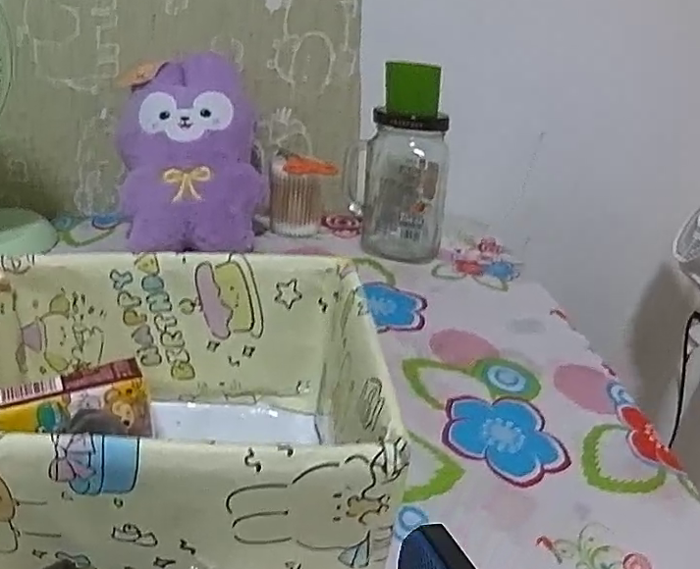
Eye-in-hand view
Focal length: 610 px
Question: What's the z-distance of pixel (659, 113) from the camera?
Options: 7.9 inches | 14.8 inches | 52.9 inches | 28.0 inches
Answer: 28.0 inches

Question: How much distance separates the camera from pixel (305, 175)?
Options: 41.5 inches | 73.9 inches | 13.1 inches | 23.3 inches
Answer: 23.3 inches

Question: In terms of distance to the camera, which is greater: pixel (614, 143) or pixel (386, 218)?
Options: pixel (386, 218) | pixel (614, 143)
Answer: pixel (614, 143)

